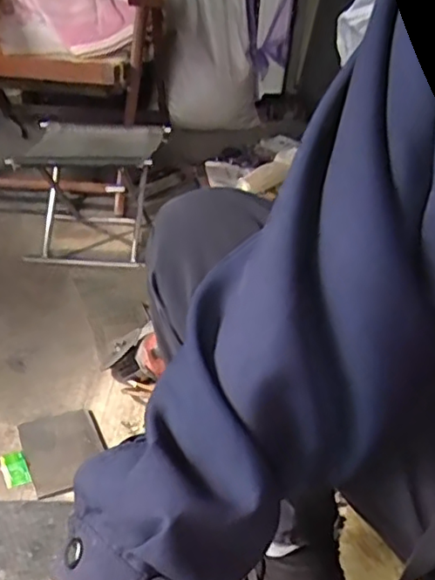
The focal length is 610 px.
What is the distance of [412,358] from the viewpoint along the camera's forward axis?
0.348 m

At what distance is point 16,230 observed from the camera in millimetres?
1435

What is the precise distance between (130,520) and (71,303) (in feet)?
2.858

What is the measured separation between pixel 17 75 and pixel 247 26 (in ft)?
2.060

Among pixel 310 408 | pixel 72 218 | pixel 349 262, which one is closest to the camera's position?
pixel 349 262

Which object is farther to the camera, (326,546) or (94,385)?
(94,385)

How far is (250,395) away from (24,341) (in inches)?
32.91

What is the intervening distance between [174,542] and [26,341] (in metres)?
0.832

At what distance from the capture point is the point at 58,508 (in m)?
0.764

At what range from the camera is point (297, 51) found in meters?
1.745

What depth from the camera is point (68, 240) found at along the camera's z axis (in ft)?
4.593

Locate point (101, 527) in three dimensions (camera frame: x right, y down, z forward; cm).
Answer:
(-7.4, 15.1, 36.7)

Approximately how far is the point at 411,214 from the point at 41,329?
932 millimetres

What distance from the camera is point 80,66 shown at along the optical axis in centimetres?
139.9

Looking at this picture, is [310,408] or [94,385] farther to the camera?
[94,385]

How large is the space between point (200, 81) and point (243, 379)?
1487 mm

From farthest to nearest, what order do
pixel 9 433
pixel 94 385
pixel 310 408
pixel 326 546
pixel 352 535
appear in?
pixel 94 385 > pixel 9 433 > pixel 326 546 > pixel 352 535 > pixel 310 408

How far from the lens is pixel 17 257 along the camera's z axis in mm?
1351

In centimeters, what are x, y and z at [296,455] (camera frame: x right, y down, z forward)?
(5.0, 10.6, 37.8)

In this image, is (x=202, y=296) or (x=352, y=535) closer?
(x=202, y=296)

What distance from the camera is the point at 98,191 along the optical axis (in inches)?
58.87

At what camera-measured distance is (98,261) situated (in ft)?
4.246

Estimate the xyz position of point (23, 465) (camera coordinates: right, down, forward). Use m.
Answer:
(-0.278, 0.251, 0.827)
